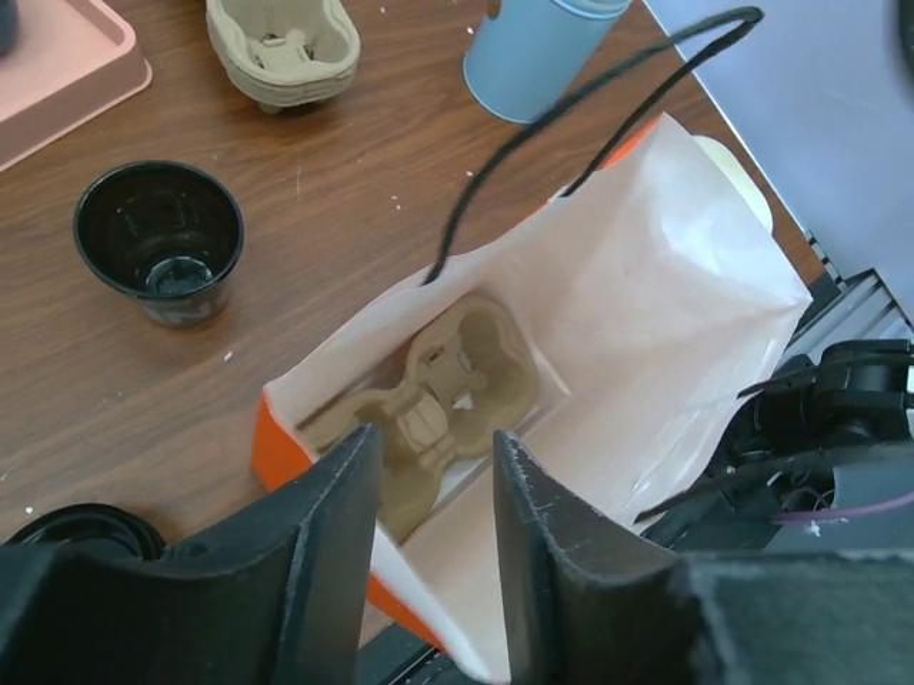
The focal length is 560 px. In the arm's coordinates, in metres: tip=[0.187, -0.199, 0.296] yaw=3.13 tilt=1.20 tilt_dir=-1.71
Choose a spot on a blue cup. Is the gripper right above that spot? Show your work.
Blue cup: at (531, 49)
Spot straight below the gripper: (326, 502)
Error right in the image ≈ 0.138 m
Error up in the image ≈ 0.383 m
Image right, in the arm's axes = (cos(yaw), sin(yaw)) = (cos(3.13), sin(3.13)) = (-1.000, 0.012)
Image up, in the arm's axes = (-sin(yaw), cos(yaw)) = (-0.012, -1.000)
Move = error right × image right + error up × image up = 0.138 × (-1.000, 0.012) + 0.383 × (-0.012, -1.000) = (-0.143, -0.381) m
Target = tip + move = (0.187, -0.199) + (-0.143, -0.381) = (0.044, -0.580) m
Length of the move = √((-0.143)² + (-0.381)²) = 0.407 m
Lined up (within 0.02 m)? 0.407 ≥ 0.02, so no
